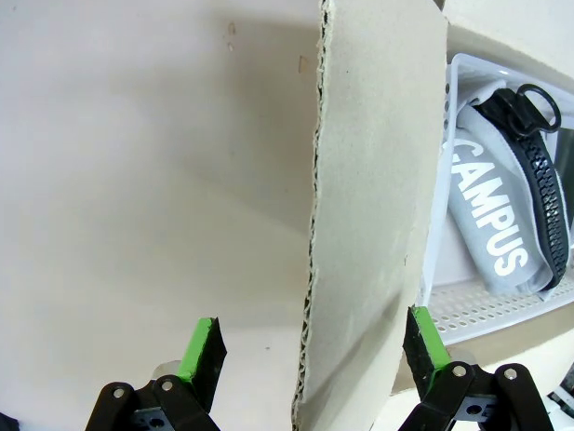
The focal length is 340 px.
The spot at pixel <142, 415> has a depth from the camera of 8.3 centimeters.
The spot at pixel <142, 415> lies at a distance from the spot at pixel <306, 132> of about 23.9 centimeters.
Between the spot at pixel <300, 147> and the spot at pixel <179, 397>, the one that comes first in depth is the spot at pixel <179, 397>.
